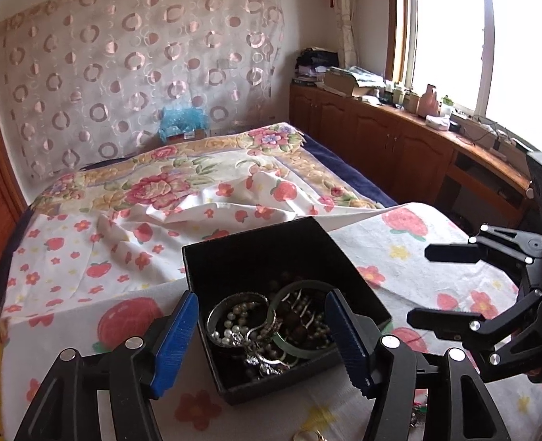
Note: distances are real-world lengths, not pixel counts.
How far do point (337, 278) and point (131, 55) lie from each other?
73.68 inches

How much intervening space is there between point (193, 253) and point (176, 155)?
1.029 meters

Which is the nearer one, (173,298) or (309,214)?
(173,298)

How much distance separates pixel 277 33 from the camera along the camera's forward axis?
1.569 metres

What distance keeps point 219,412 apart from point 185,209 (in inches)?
25.13

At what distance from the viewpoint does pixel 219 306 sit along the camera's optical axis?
193 millimetres

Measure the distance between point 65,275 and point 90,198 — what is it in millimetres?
459

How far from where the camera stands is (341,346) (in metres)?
0.084

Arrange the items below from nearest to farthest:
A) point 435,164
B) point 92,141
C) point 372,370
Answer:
1. point 372,370
2. point 435,164
3. point 92,141

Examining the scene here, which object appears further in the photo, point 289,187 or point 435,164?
point 435,164

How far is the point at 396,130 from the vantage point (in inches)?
47.78

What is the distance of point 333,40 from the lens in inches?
64.97

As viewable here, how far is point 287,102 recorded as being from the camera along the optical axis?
201.9 cm

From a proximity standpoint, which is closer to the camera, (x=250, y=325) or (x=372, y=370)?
(x=372, y=370)

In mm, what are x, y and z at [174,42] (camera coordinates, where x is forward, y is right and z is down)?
(1308, -671, -1288)

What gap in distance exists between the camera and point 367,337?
0.249 feet

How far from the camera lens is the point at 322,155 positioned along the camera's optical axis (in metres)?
1.134

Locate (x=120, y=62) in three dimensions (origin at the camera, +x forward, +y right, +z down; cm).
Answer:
(119.0, -102.3, -111.7)

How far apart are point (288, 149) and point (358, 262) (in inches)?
39.06

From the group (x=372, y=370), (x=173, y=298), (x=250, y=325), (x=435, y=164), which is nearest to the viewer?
(x=372, y=370)

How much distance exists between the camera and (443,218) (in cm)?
34.1

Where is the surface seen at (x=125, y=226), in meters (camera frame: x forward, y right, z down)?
(0.661, -0.451, 0.015)

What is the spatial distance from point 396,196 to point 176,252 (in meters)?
1.291
